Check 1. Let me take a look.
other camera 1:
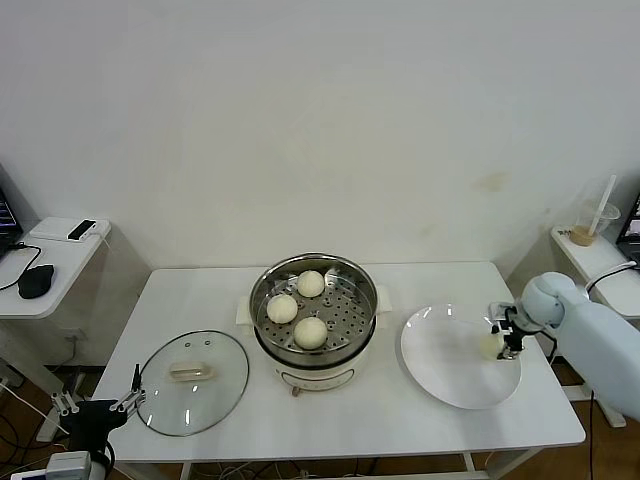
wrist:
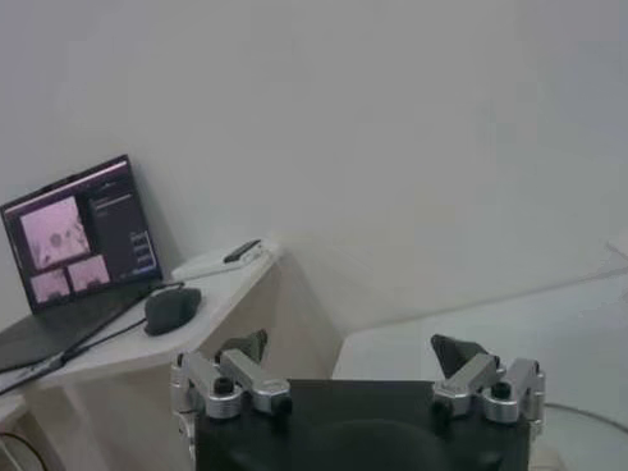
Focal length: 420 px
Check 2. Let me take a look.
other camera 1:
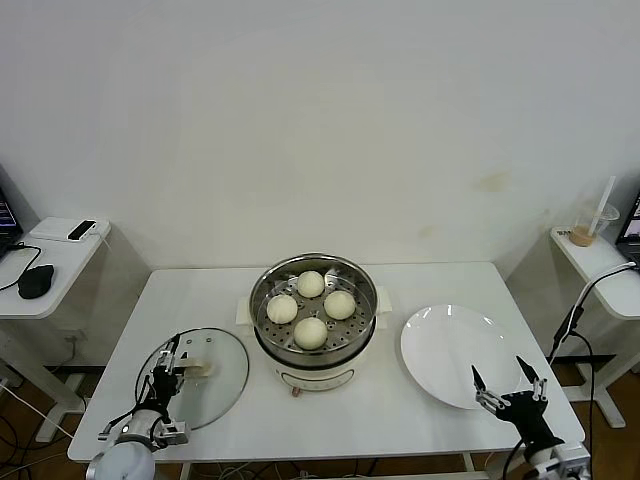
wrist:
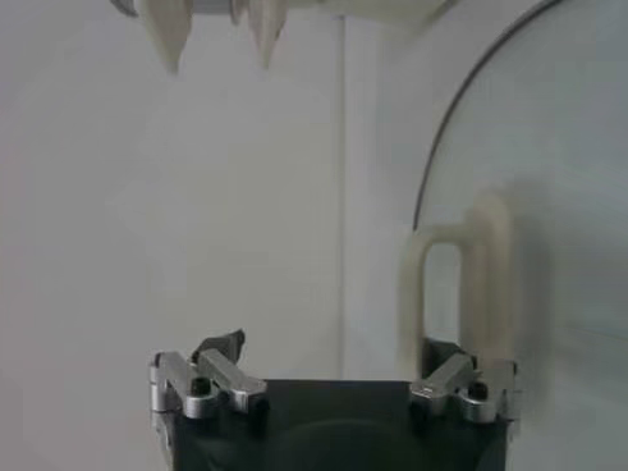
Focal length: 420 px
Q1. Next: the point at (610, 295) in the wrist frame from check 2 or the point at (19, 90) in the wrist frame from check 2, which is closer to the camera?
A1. Should be the point at (610, 295) in the wrist frame from check 2.

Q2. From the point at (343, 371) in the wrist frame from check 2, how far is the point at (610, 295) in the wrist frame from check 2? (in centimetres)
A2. My estimate is 46.1 cm.

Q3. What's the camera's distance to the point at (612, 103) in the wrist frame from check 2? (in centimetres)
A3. The point at (612, 103) in the wrist frame from check 2 sits about 16.8 cm away.

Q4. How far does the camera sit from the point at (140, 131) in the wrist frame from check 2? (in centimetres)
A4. Close to 55.8 cm.

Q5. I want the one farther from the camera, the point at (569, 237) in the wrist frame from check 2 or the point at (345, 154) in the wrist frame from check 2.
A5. The point at (345, 154) in the wrist frame from check 2, I'd say.

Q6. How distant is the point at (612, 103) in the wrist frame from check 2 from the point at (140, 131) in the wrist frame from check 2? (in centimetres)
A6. ~53.2 cm

